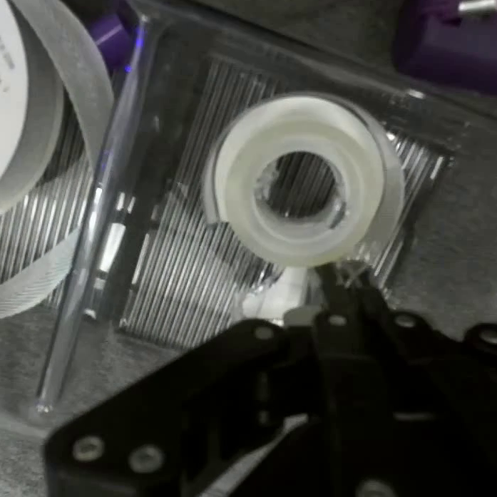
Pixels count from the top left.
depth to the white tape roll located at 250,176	16 centimeters
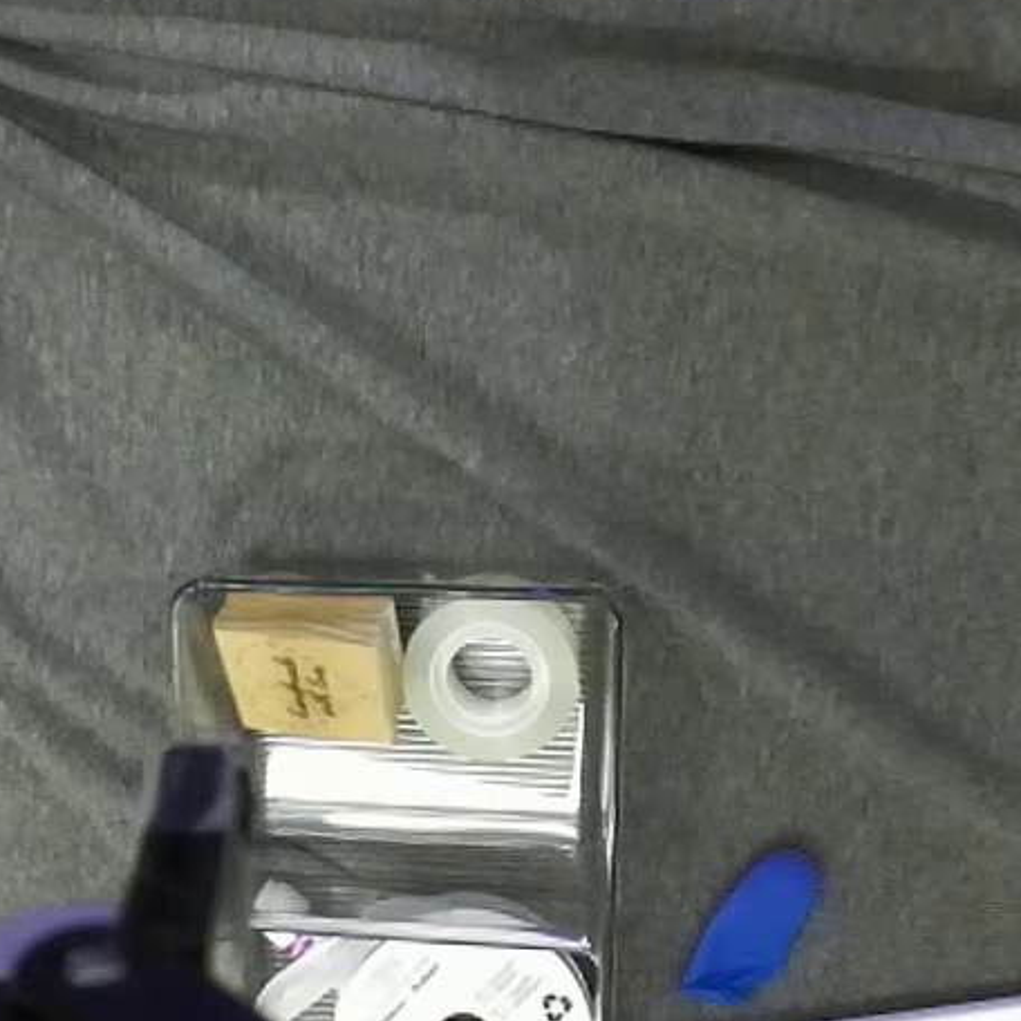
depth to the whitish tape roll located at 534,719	51 centimeters
